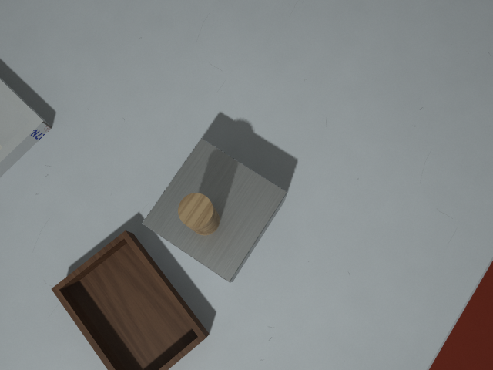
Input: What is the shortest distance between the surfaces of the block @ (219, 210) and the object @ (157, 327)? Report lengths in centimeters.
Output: 1.3
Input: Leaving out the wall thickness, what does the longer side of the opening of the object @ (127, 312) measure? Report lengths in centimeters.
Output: 7.7
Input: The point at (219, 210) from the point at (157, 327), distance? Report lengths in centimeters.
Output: 8.8
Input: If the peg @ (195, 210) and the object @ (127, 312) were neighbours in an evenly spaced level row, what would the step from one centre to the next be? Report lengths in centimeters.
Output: 7.3
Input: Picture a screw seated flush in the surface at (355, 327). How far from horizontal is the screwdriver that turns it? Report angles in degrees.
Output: 90
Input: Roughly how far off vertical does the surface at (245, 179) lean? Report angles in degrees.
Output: 90
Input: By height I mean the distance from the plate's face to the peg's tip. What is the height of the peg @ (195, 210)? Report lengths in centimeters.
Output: 4.2
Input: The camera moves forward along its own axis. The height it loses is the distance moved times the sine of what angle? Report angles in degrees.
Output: 78
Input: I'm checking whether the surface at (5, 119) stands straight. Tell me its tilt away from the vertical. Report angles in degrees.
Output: 90
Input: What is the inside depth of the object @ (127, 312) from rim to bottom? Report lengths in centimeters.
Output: 1.4
